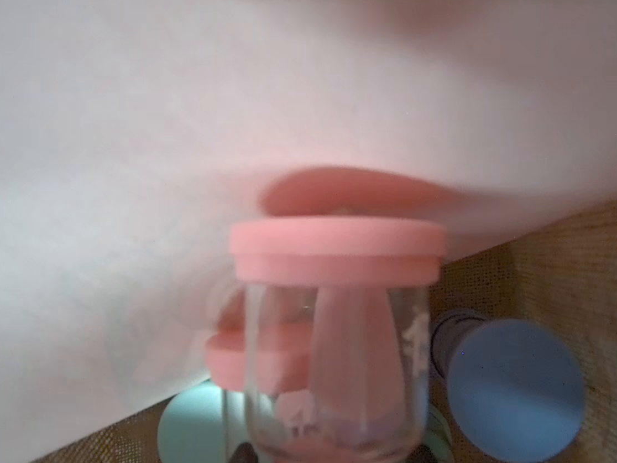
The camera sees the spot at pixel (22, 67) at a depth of 4.4 cm.
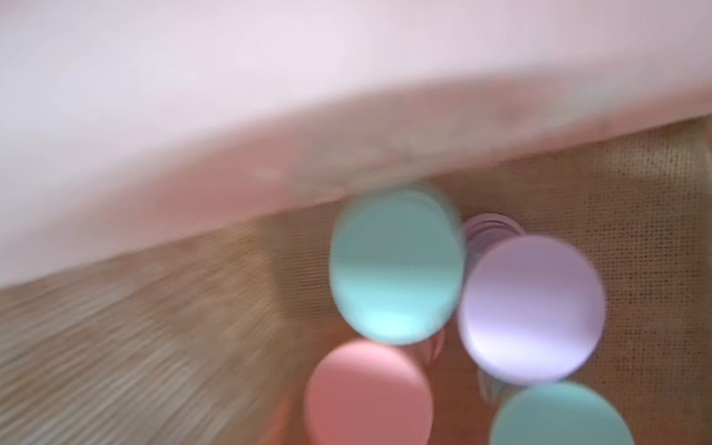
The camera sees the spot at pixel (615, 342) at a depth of 20.3 cm.
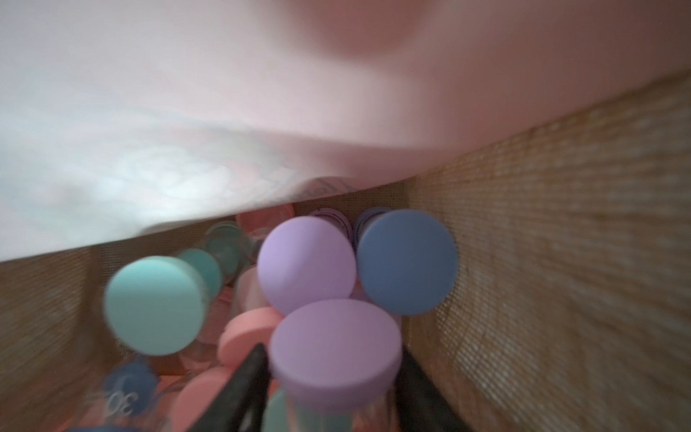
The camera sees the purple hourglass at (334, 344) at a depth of 8.0 cm.
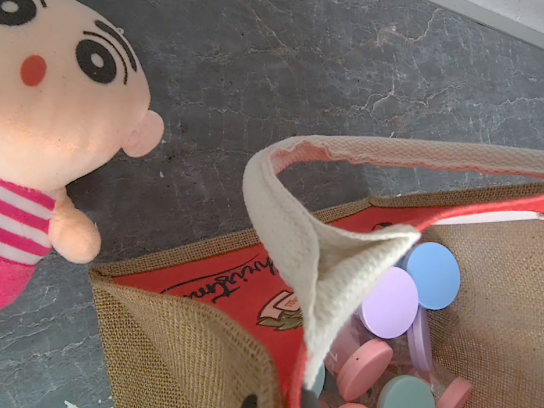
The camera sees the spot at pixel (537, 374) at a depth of 24.7 cm.
